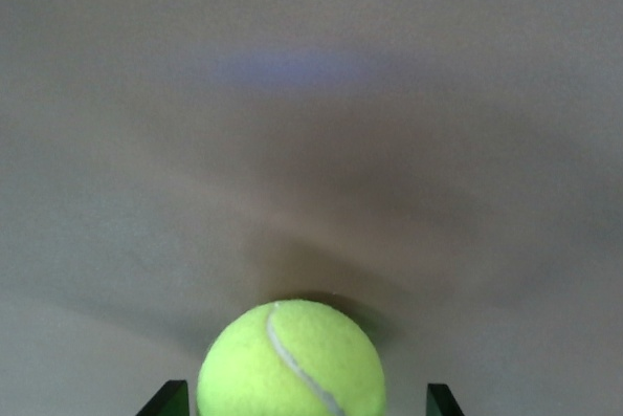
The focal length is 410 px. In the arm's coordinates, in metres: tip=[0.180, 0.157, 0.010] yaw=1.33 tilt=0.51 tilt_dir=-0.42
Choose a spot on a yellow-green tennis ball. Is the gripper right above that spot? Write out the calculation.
Yellow-green tennis ball: at (291, 399)
Going straight down, the gripper lands at: (317, 352)
Gap right in the image ≈ -0.001 m
Gap up in the image ≈ 0.034 m (as if seen from straight overhead; perspective puts the point's pixel below the landing spot)
Image right, in the arm's axes = (cos(yaw), sin(yaw)) = (cos(1.33), sin(1.33)) = (0.238, 0.971)
Image up, in the arm's axes = (-sin(yaw), cos(yaw)) = (-0.971, 0.238)
Move = gap right · image right + gap up · image up = -0.001 · (0.238, 0.971) + 0.034 · (-0.971, 0.238) = (-0.033, 0.007) m
Goal = tip + move = (0.180, 0.157) + (-0.033, 0.007) = (0.147, 0.164) m
Length of the move = √((-0.033)² + 0.007²) = 0.034 m
Lined up (within 0.02 m)? 0.034 ≥ 0.02, so no
